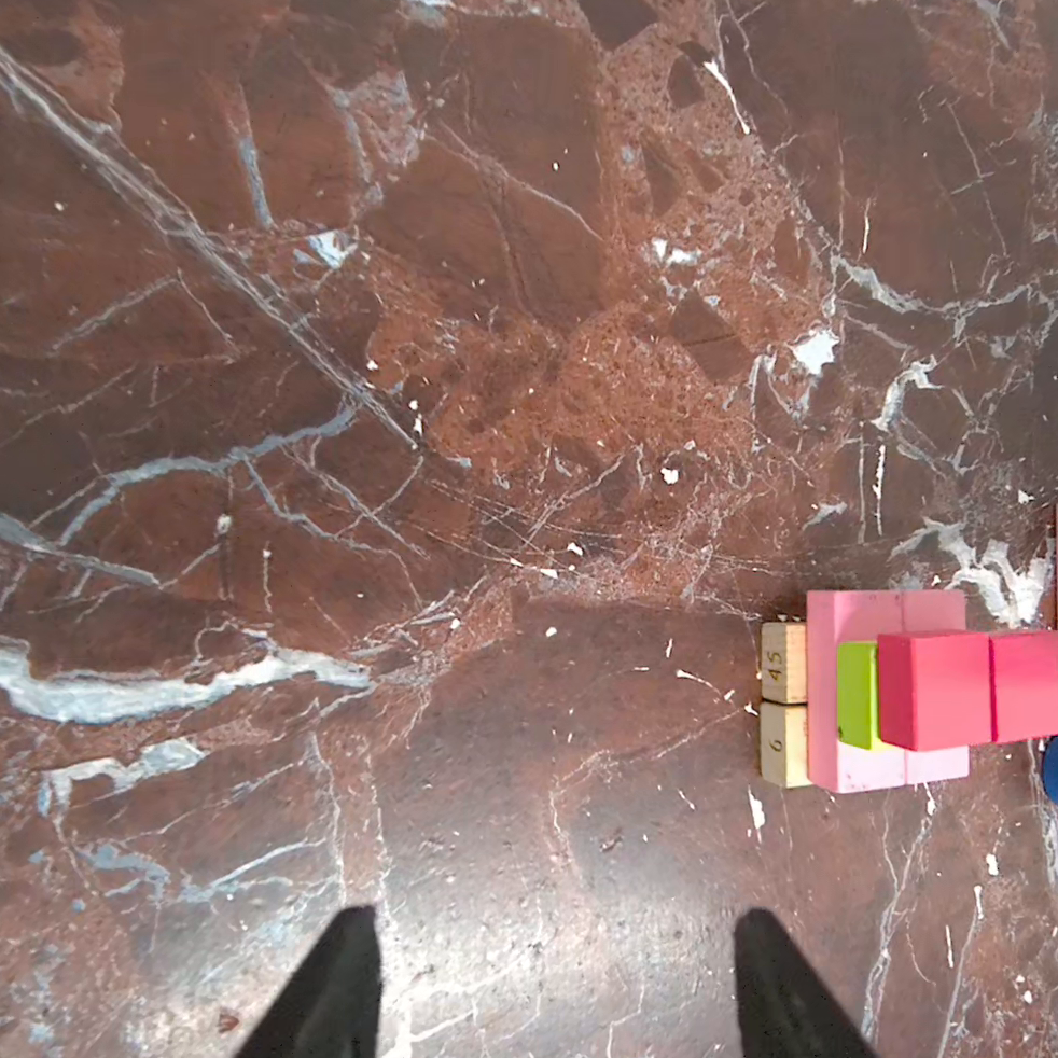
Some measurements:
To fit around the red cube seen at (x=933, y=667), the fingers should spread 33 mm.
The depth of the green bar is 225 mm.
